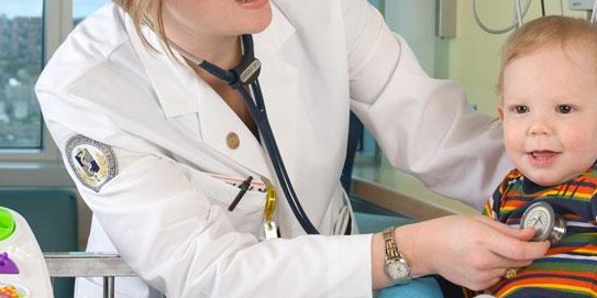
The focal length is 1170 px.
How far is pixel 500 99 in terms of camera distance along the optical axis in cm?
141

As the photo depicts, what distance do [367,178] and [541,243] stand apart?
2321 mm

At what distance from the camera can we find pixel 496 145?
1.60 metres

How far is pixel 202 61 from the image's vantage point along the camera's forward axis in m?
1.52

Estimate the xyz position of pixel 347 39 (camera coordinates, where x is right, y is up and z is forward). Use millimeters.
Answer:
(72, 160, 1703)

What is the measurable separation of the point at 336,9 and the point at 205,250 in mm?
483

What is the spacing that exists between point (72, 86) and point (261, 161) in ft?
0.87

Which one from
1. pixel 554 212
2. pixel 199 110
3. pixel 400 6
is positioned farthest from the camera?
pixel 400 6

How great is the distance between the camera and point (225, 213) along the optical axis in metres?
1.49

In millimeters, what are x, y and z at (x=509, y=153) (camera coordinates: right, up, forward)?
(241, -5, 1352)

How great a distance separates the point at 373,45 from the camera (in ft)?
5.60

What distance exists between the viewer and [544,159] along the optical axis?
1.33 meters

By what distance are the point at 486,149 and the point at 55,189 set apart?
219 centimetres

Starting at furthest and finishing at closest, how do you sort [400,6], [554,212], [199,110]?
[400,6]
[199,110]
[554,212]

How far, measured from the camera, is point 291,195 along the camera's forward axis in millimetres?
1518

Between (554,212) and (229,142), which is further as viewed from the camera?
(229,142)

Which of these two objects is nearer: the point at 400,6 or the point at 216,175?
the point at 216,175

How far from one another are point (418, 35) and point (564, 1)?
1.03m

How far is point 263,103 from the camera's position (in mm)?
1555

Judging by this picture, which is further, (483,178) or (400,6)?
(400,6)

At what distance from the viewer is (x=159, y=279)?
1.39 m

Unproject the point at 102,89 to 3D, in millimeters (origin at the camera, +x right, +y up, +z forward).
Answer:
(-251, 76, 1489)

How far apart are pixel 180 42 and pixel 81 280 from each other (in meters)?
0.44
